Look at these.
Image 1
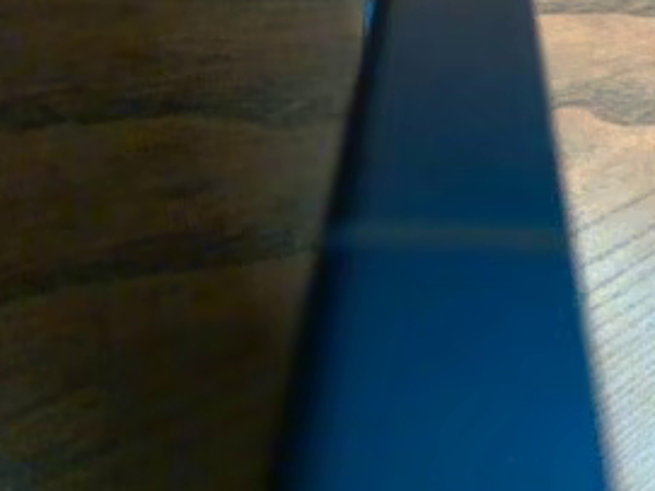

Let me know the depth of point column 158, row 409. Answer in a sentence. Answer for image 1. Relative to the camera, point column 158, row 409 sits at a depth of 0.085m.
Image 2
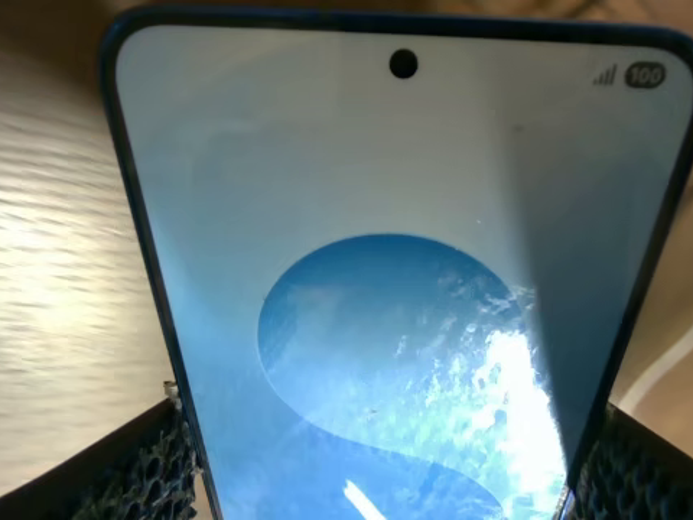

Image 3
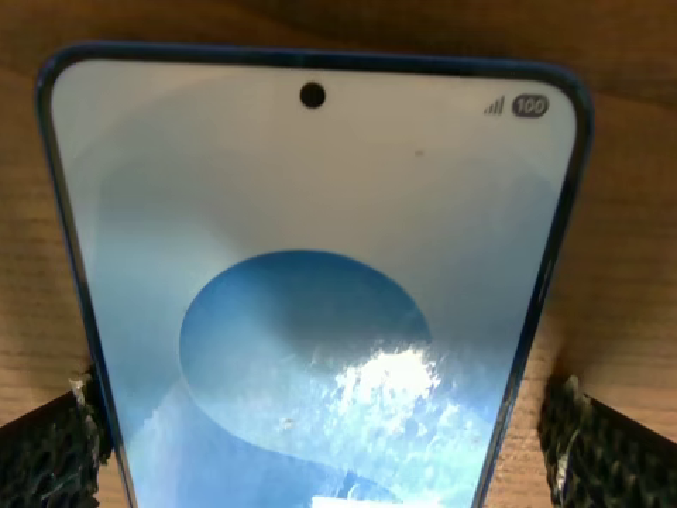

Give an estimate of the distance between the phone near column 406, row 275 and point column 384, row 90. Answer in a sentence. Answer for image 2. From the phone near column 406, row 275 to point column 384, row 90 it is 0.027m.
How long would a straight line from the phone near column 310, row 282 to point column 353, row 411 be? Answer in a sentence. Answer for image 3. Going straight from the phone near column 310, row 282 to point column 353, row 411 covers 0.026m.
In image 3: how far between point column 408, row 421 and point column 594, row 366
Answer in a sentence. Measured point to point, point column 408, row 421 and point column 594, row 366 are 0.039m apart.
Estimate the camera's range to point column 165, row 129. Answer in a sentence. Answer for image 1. Relative to the camera, point column 165, row 129 sits at a depth of 0.073m.
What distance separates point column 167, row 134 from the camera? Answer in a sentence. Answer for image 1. Along the camera's viewing axis, point column 167, row 134 is 0.074m out.
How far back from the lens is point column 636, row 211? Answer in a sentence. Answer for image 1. Point column 636, row 211 has a depth from the camera of 0.135m.
